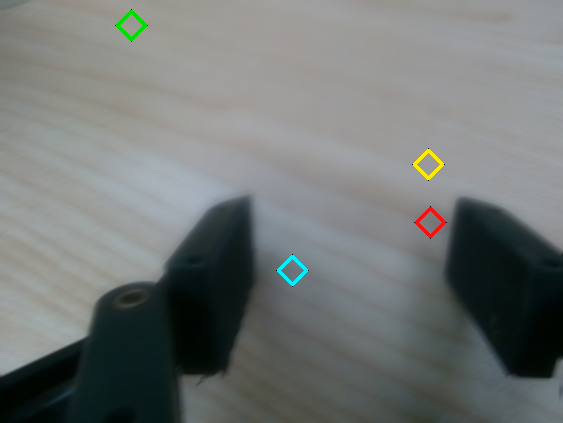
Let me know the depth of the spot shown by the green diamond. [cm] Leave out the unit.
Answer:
17.3
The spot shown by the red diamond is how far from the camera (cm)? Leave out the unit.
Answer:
11.5
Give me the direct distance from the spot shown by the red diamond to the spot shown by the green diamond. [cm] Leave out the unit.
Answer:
15.2
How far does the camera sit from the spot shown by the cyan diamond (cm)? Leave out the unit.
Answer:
11.2
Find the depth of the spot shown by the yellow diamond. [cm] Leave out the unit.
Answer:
12.5
